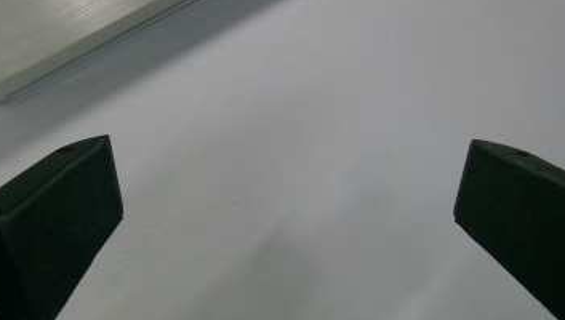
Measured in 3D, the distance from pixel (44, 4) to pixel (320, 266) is 25 cm.
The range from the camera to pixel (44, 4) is 23 cm.
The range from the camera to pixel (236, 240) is 15 cm.
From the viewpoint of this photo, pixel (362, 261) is 14 cm away.
